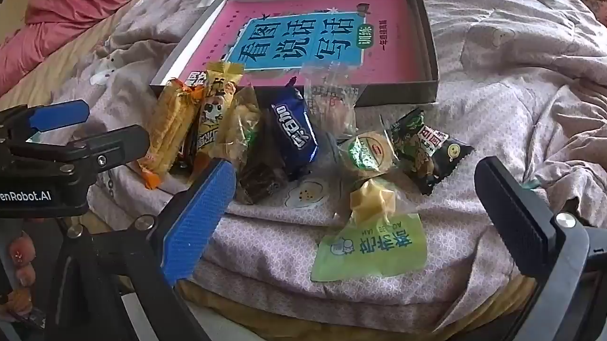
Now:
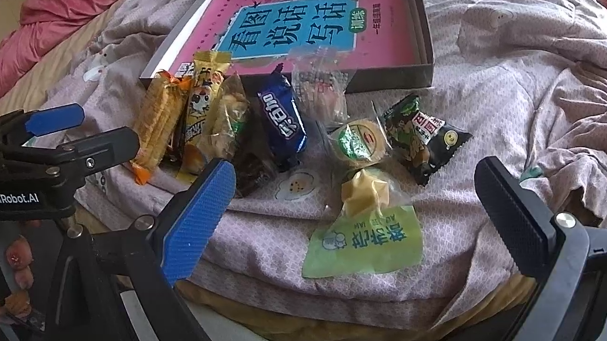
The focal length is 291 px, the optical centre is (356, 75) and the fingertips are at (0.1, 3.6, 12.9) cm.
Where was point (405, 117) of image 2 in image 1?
[411, 130]
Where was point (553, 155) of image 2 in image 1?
[551, 168]
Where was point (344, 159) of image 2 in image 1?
[354, 169]
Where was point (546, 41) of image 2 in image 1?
[546, 59]
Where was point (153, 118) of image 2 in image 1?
[165, 125]
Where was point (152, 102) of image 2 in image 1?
[164, 109]
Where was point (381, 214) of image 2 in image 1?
[388, 222]
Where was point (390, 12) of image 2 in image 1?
[396, 28]
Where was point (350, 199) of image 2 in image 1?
[358, 207]
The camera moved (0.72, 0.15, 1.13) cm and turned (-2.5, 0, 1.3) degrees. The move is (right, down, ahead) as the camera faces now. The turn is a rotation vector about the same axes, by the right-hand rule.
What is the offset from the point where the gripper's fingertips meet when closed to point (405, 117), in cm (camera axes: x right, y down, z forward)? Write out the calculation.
Same point in image 1: (411, 130)
Lens distortion: small
Corrected for the turn = (411, 130) rotated by (2.5, 0, -1.3) degrees = (412, 116)
Shift in x = 412 − 405 = 7 px, too small to triangulate
Depth ≈ 20.5 cm
Right of the camera = (x − centre x) × depth ÷ focal length = (405 − 356) × 20.5 ÷ 291 = 3.5 cm
Down from the camera = (y − centre y) × depth ÷ focal length = (117 − 75) × 20.5 ÷ 291 = 3.0 cm
From the fingertips = (right, down, depth) − fingertips = (3.5, 3.0, 20.5) − (0.1, 3.6, 12.9) = (3.4, -0.6, 7.6) cm
Between the fingers? no
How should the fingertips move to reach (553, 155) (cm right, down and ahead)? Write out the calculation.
Same point in image 1: (551, 168)
Lens distortion: too large to triangulate
Depth ≈ 17.8 cm
Right of the camera ≈ 15.0 cm
Down from the camera ≈ 6.1 cm
From the fingertips = (right, down, depth) − fingertips = (15.0, 6.1, 17.8) − (0.1, 3.6, 12.9) = (14.9, 2.5, 4.9) cm
Between the fingers? no
